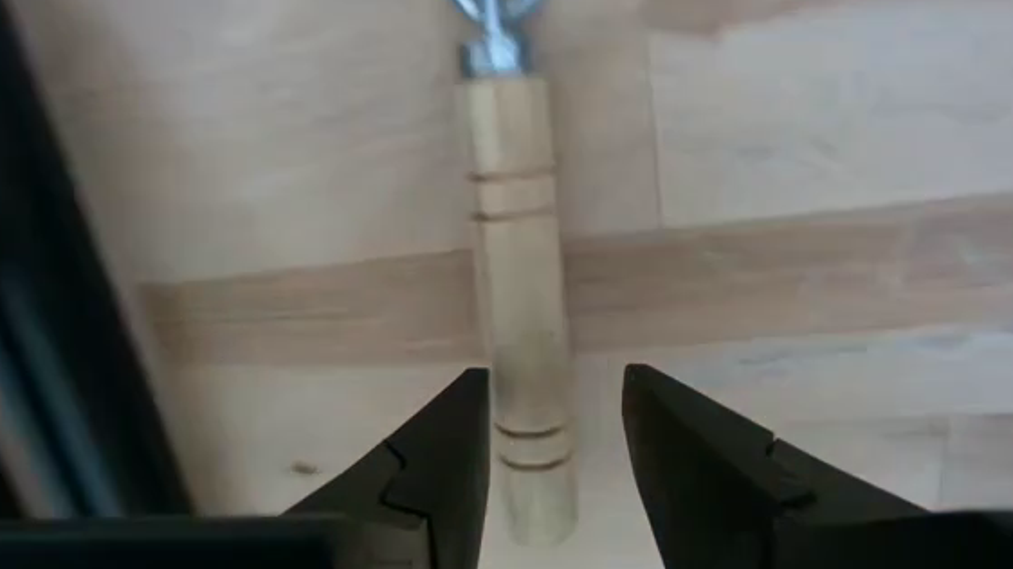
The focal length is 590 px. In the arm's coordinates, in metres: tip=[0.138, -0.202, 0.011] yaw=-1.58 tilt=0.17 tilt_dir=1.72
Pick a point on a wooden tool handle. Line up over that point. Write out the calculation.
Wooden tool handle: pixel (520, 316)
Where the gripper would land: (550, 387)
Error right in the image ≈ -0.006 m
Error up in the image ≈ 0.014 m
Image right, in the arm's axes = (cos(yaw), sin(yaw)) = (cos(-1.58), sin(-1.58)) = (-0.009, -1.000)
Image up, in the arm's axes = (-sin(yaw), cos(yaw)) = (1.000, -0.009)
Move = error right × image right + error up × image up = -0.006 × (-0.009, -1.000) + 0.014 × (1.000, -0.009) = (0.014, 0.006) m
Goal = tip + move = (0.138, -0.202) + (0.014, 0.006) = (0.152, -0.196) m
Length of the move = √(0.014² + 0.006²) = 0.015 m
Lined up before the move (within 0.02 m)? 0.015 < 0.02, so yes
